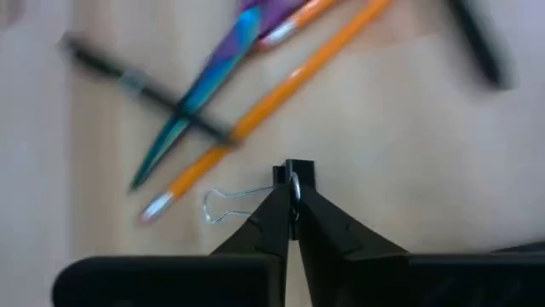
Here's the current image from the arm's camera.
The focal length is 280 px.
The spot at pixel 302,211 lies at roughly 0.089 m from the camera.
Between the spot at pixel 89,228 and the spot at pixel 70,52, the one that comes first in depth is the spot at pixel 89,228.
Looking at the spot at pixel 111,33 and the spot at pixel 527,182, the one further back is the spot at pixel 111,33.
The spot at pixel 318,17 has a depth from the camera of 0.145 m.
